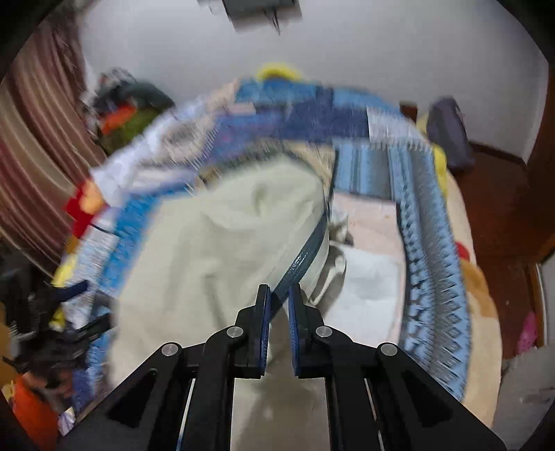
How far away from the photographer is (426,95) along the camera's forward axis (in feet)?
2.978

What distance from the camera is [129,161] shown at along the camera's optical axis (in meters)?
0.590

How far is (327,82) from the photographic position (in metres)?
1.082

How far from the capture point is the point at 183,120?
23.55 inches

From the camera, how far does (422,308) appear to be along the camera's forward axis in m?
0.157

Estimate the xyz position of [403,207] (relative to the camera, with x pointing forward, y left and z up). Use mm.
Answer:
(258, -170, 36)

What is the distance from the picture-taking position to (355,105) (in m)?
0.424

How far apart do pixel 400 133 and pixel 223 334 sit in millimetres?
432

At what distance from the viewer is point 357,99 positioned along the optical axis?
447 mm

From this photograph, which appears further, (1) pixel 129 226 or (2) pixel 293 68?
(2) pixel 293 68

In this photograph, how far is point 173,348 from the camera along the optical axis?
0.206ft

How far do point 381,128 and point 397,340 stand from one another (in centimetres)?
37.8

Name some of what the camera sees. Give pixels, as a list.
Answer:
- grey-blue band (305, 257)
- white sheet (368, 278)
- striped curtain (35, 146)
- beige garment (215, 250)

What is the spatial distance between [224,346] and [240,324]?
18mm

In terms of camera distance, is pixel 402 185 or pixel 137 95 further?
pixel 137 95

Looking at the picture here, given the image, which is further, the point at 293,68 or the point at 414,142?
the point at 293,68

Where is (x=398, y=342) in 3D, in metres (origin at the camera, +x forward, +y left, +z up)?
(0.147, -0.104, -0.095)

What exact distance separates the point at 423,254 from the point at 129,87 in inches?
74.09
